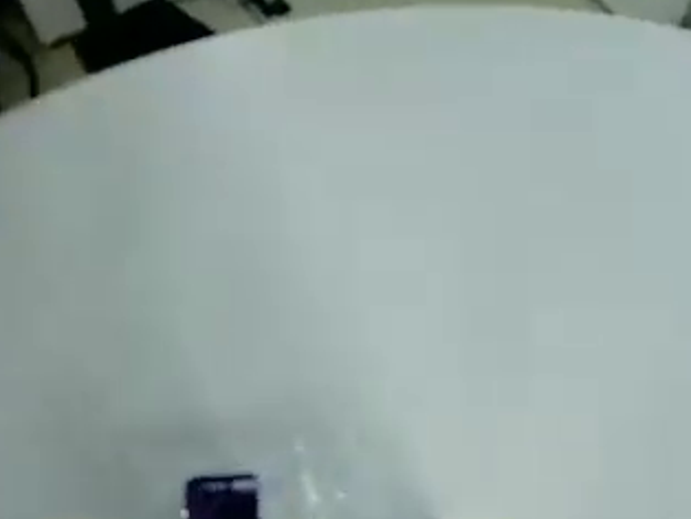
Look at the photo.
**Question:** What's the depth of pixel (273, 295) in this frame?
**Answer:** 5.8 in

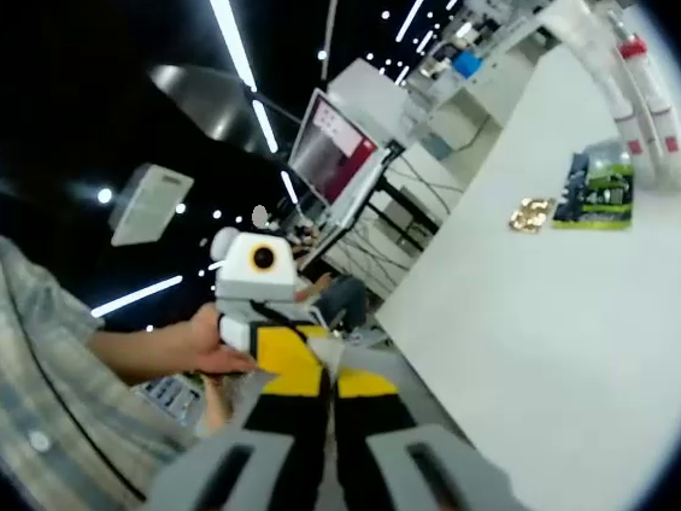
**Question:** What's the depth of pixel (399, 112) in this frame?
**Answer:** 160.6 in

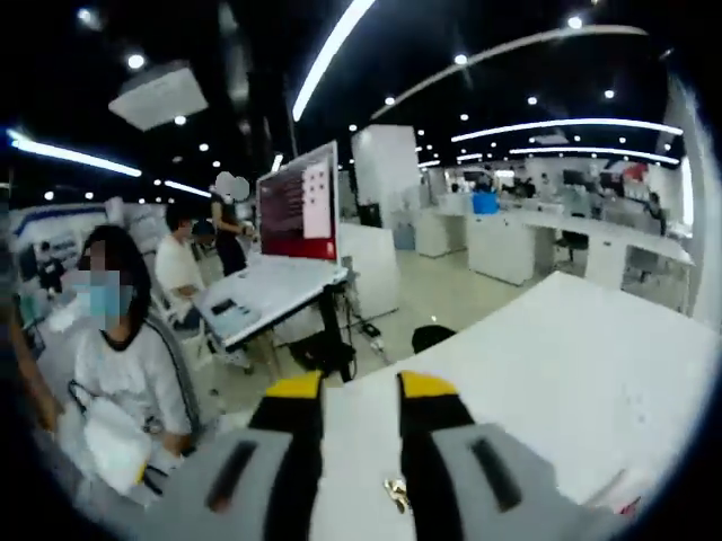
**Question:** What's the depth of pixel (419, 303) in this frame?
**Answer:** 90.9 in

